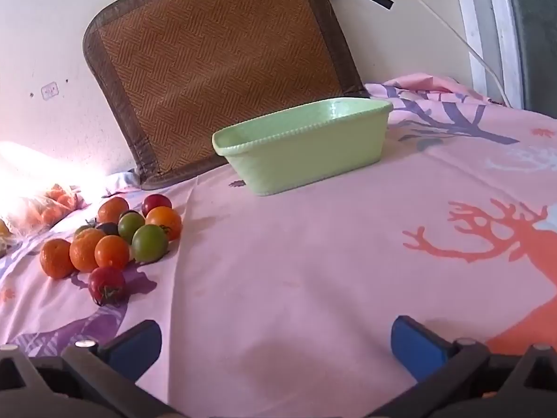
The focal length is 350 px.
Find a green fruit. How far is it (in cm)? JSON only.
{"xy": [151, 240], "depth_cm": 25.7}
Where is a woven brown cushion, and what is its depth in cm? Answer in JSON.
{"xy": [237, 36], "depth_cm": 46.5}
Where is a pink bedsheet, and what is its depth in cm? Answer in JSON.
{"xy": [498, 225], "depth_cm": 18.7}
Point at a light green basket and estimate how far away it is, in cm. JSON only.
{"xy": [310, 143], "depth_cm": 28.4}
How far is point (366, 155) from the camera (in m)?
0.310
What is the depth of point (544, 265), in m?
0.148
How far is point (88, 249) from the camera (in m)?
0.268
